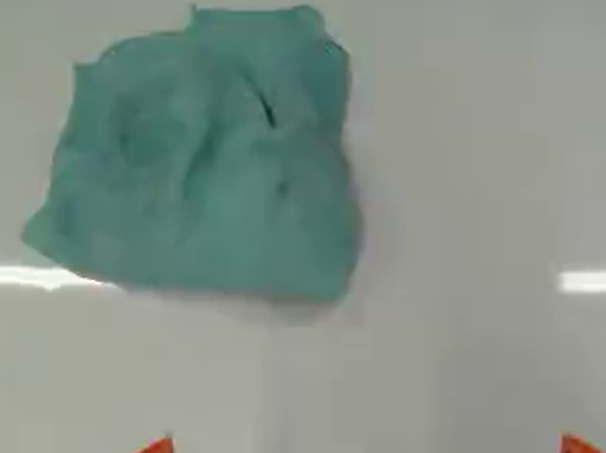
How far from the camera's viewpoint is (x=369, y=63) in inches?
16.52

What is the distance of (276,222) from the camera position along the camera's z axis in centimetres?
32.8

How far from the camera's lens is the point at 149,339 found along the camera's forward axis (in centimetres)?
33.3

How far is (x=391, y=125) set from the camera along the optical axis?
0.39 metres

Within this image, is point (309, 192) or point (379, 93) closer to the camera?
point (309, 192)

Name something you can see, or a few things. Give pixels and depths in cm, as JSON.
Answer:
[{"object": "towel", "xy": [200, 158], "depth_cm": 35.5}]

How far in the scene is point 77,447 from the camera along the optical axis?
305 millimetres

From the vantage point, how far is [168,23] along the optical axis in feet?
1.57

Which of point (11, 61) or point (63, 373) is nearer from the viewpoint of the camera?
point (63, 373)

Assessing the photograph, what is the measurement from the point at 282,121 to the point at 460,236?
146 mm

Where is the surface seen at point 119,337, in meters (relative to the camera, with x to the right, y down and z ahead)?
(-0.125, 0.077, 0.339)

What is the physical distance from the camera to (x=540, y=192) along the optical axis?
0.33 meters

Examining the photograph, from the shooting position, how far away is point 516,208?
0.33 metres

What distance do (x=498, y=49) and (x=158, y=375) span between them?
35.3cm

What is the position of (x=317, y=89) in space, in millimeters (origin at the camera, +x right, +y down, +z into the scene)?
(13, -98, 395)

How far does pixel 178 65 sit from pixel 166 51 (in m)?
0.03

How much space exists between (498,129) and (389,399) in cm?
21.6
